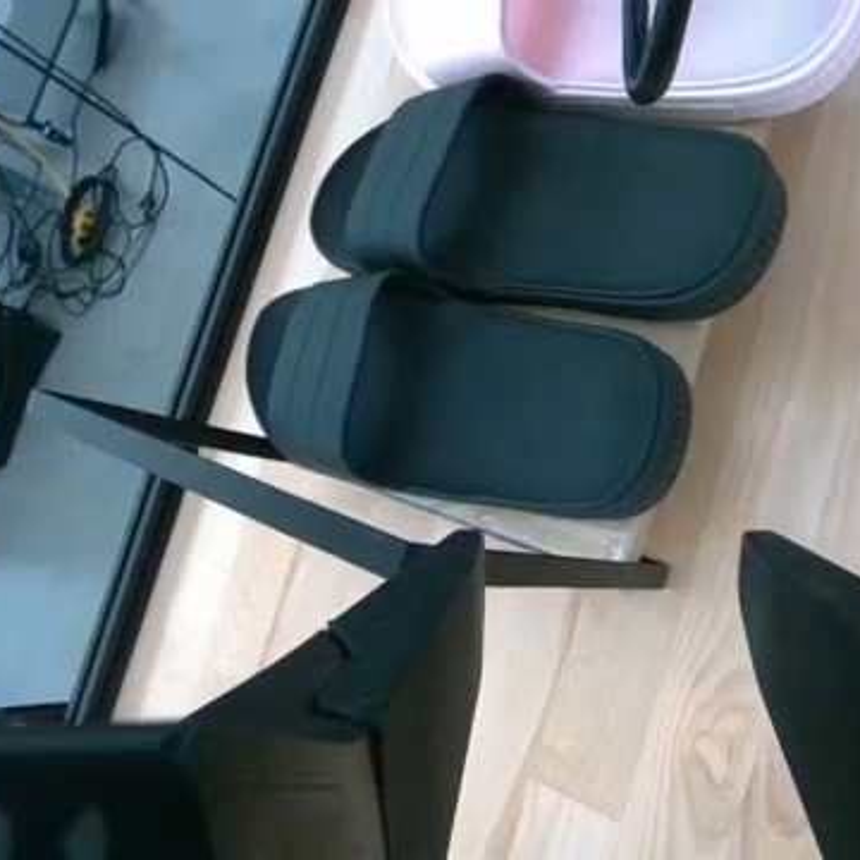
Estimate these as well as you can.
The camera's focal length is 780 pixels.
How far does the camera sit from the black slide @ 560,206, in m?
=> 0.323 m.
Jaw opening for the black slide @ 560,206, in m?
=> 0.088 m.
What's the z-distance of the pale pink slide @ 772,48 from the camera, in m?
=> 0.290 m.
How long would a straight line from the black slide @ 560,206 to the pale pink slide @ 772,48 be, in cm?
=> 10.0 cm.
